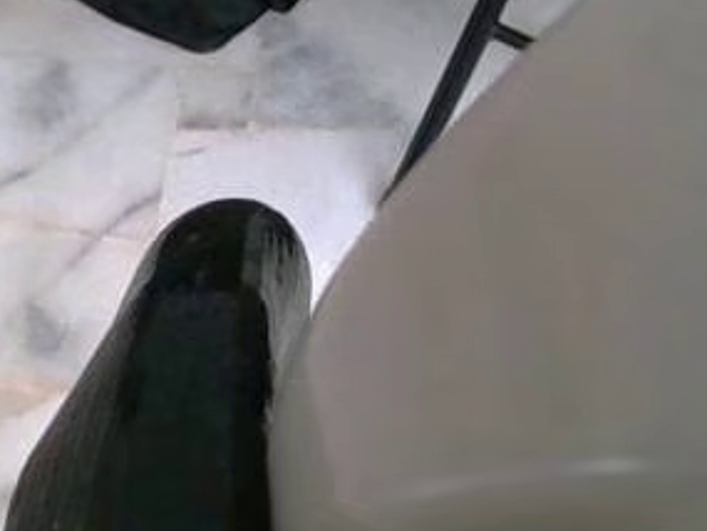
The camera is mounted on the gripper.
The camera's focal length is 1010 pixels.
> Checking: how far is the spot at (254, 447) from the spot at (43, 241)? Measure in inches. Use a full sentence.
The distance of the spot at (254, 447) from the spot at (43, 241) is about 31.0 inches.
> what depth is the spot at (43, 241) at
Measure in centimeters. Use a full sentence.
The spot at (43, 241) has a depth from the camera of 81.1 centimeters.
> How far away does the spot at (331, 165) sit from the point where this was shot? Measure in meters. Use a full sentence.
From the viewpoint of this photo, the spot at (331, 165) is 0.856 meters away.
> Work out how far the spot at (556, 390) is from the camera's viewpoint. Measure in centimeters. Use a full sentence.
The z-distance from the camera to the spot at (556, 390) is 6.5 centimeters.
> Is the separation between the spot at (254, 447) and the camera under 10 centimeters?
yes
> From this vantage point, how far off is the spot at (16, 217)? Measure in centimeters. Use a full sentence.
The camera sees the spot at (16, 217) at a depth of 81.7 centimeters.
